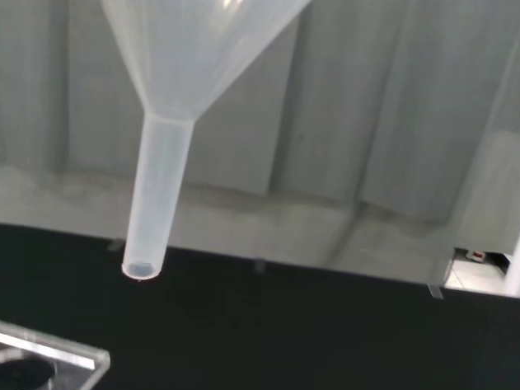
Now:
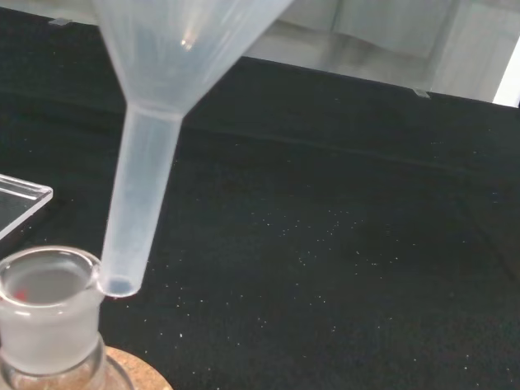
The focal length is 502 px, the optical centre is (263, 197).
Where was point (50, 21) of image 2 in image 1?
[109, 245]
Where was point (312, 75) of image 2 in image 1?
[333, 283]
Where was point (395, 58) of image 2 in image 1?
[415, 222]
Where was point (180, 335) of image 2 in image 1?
out of view
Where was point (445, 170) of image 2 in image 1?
out of view
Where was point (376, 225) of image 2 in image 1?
out of view
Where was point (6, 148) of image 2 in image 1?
out of view
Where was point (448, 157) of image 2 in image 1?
out of view
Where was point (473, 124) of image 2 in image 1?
[481, 341]
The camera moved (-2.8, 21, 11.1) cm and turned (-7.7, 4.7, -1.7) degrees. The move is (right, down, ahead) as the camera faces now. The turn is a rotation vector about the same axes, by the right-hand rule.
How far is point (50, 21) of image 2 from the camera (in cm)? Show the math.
Same point in image 1: (109, 245)
Lens distortion: small
With the camera's turn undone = (109, 245) rotated by (7.7, -4.7, 1.7) degrees = (63, 172)
Shift in y = 172 - 21 = 151 px
Pixels from centre = 172 - 197 = -25 px
Depth = (focal length * move down - pixels from centre * move ahead) / shift = (502 * 21 - (-25) * 11.1) / 151 = (10542 - (-277.5)) / 151 = 10819.5 / 151 = 71.7 cm
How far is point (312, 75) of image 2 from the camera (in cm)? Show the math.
Same point in image 1: (333, 283)
Lens distortion: small
With the camera's turn undone = (333, 283) rotated by (7.7, -4.7, 1.7) degrees = (289, 216)
Shift in y = 216 - 75 = 141 px
Pixels from centre = 216 - 197 = 19 px
Depth = (focal length * move down - pixels from centre * move ahead) / shift = (502 * 21 - 19 * 11.1) / 141 = (10542 - 210.9) / 141 = 10331.1 / 141 = 73.3 cm
